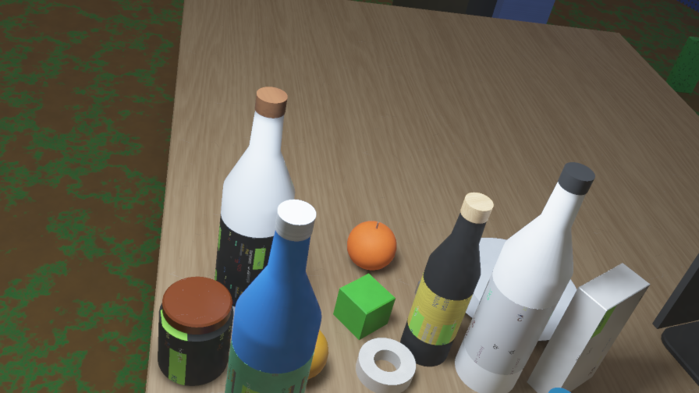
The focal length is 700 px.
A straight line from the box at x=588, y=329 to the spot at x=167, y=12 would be 241.6 cm long.
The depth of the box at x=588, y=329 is 75.2 cm.
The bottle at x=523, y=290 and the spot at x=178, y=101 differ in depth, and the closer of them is the bottle at x=523, y=290.
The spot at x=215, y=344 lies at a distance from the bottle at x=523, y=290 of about 32.1 cm.
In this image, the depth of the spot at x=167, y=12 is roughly 278.4 cm.
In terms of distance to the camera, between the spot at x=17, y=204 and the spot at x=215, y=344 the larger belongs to the spot at x=17, y=204.
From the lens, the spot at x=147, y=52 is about 250.9 cm away.
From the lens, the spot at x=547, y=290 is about 71.5 cm away.
